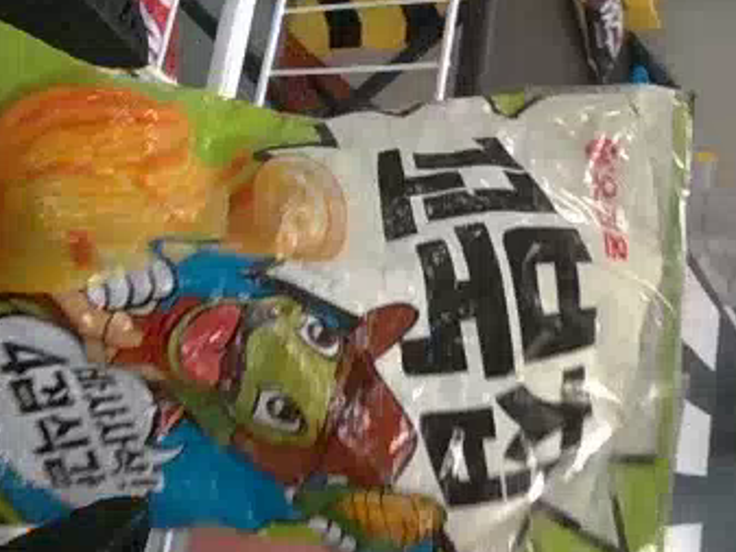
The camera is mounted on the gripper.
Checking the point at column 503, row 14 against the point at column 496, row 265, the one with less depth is the point at column 496, row 265.
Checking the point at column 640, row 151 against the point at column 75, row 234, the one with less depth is the point at column 75, row 234.
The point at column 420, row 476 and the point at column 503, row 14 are 92.8cm apart.
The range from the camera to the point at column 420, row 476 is 21.5cm.
